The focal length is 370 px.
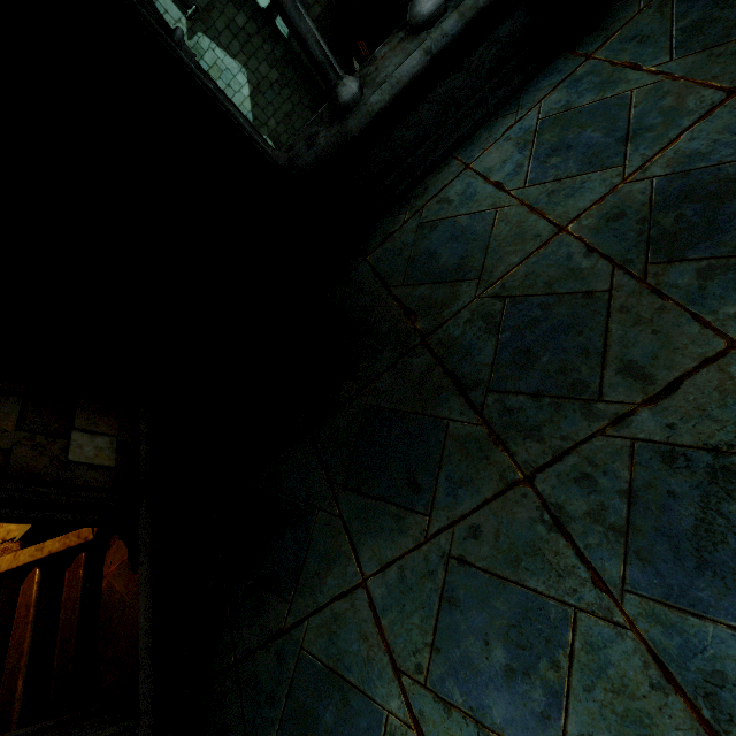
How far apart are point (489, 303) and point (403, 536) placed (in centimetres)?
191

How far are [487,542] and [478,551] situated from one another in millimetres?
78

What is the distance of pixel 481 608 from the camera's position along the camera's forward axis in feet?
7.24

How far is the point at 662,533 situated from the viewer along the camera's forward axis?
6.25 ft

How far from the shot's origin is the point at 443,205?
3.69 m

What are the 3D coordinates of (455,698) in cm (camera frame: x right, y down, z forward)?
(50, 189, 211)

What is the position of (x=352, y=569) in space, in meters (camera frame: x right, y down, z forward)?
(-0.12, 1.50, 2.74)

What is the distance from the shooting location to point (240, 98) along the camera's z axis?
1206 cm

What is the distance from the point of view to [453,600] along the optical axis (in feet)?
7.55

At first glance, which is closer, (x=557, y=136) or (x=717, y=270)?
(x=717, y=270)

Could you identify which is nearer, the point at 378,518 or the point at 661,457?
the point at 661,457

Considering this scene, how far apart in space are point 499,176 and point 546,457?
8.53ft

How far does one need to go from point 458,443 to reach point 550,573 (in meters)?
0.93

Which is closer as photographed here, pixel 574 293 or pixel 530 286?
pixel 574 293

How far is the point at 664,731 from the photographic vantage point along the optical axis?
1.65 meters

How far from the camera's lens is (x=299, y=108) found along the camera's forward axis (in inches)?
504

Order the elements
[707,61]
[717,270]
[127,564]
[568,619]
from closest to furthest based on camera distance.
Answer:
[568,619]
[717,270]
[707,61]
[127,564]

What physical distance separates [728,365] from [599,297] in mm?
793

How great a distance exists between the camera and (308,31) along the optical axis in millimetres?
2996

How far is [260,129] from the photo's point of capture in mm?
12805

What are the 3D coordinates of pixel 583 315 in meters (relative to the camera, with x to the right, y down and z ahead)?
(1.49, -0.36, 2.54)

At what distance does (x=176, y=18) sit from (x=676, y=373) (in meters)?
14.7

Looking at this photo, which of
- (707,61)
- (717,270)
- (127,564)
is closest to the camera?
(717,270)
